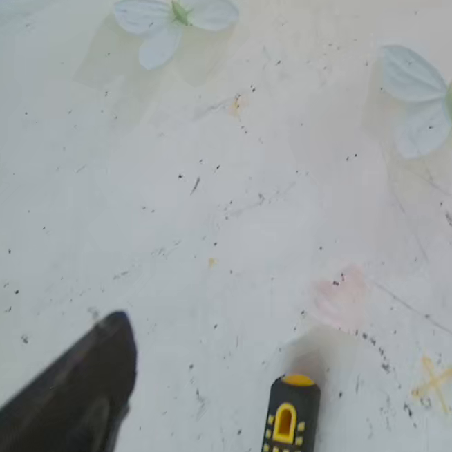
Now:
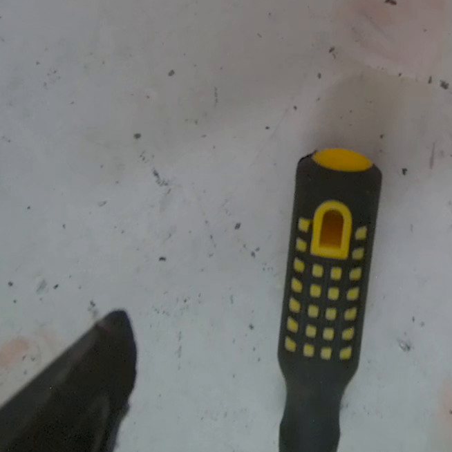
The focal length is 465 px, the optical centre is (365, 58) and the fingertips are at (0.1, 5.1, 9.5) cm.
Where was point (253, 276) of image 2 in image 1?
out of view
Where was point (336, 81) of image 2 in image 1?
[304, 333]
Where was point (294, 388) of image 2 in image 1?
out of view
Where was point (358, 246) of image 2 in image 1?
[299, 435]
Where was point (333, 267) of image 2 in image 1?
[284, 449]
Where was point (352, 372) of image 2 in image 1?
out of view
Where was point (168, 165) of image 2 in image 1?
[205, 387]
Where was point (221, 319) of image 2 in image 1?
out of view
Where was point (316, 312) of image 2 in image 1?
out of view
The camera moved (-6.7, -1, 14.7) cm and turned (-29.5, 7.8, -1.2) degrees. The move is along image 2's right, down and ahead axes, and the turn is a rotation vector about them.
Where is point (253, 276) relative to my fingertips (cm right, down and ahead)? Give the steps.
Match in image 1: out of view, so can't triangulate
Estimated depth ≈ 15.8 cm
Right of the camera ≈ -3.8 cm
Down from the camera ≈ 6.9 cm
From the fingertips = (right, down, depth) - fingertips = (-3.8, 6.9, 15.8) - (0.1, 5.1, 9.5) = (-3.9, 1.8, 6.3) cm
Between the fingers? no
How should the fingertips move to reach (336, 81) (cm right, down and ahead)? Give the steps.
Match in image 1: (304, 333)
Lens distortion: small
Without the rotation = (304, 333) rotated by (29.5, -7.8, 1.2) degrees = (247, 68)
Shift in x = 247 - 336 = -89 px
Pixels from centre = 247 - 365 = -118 px
Depth = (focal length · move right - pixels from centre · move ahead) / shift = (465 · (-6.7) - (-118) · 14.7) / (-89) = (-3115.5 - (-1734.6)) / (-89) = -1380.9 / (-89) = 15.5 cm
Right of the camera = (x - centre x) · depth / focal length = (336 - 365) · 15.5 / 465 = -1.0 cm
Down from the camera = (y - centre y) · depth / focal length = (81 - 58) · 15.5 / 465 = 0.8 cm
From the fingertips = (right, down, depth) - fingertips = (-1.0, 0.8, 15.5) - (0.1, 5.1, 9.5) = (-1.1, -4.3, 6.0) cm
Between the fingers? no
